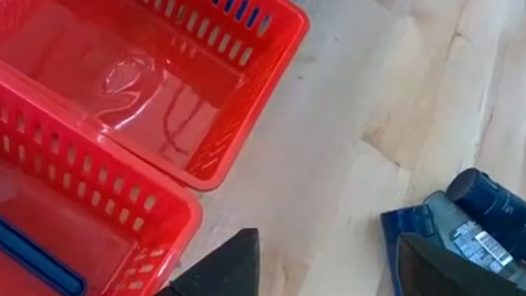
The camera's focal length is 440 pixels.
the end red basket at column 130, row 25 lateral displacement from the gripper axis (mm; positive means right): -99
the end red basket at column 130, row 25 vertical displacement from TCP boresight, wrist camera (mm; positive means down): -49
fingertips to the end red basket at column 130, row 25 along approach axis (mm): 159
